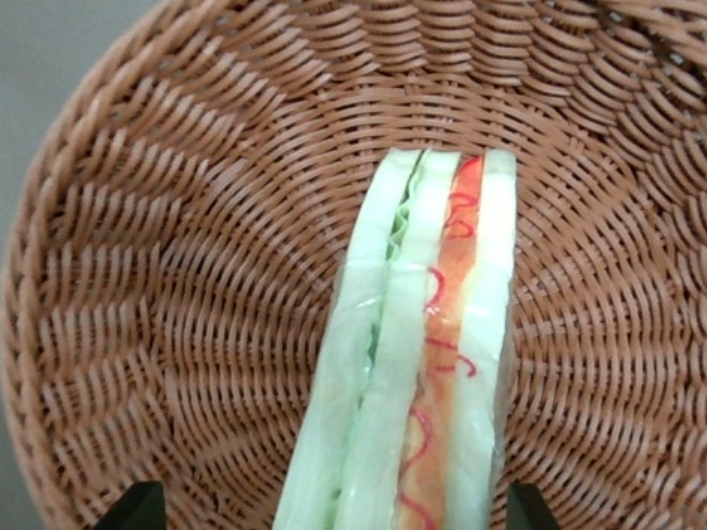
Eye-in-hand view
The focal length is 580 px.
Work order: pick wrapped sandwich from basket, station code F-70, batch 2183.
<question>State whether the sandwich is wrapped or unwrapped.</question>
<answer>The sandwich is wrapped in clear plastic.</answer>
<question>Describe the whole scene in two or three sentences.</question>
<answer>A round, brown woven basket fills most of the view, with a plain grey surface visible at the left. Inside it lies a long sandwich in clear wrapping, with pale bread, a green layer and an orange-red filling with red squiggles. Two dark gripper tips show at the bottom edge.</answer>
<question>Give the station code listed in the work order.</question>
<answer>The station code is F-70.</answer>
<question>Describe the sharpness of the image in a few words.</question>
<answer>Slightly soft and a little grainy.</answer>
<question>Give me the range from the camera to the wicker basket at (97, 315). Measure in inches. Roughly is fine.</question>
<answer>9</answer>
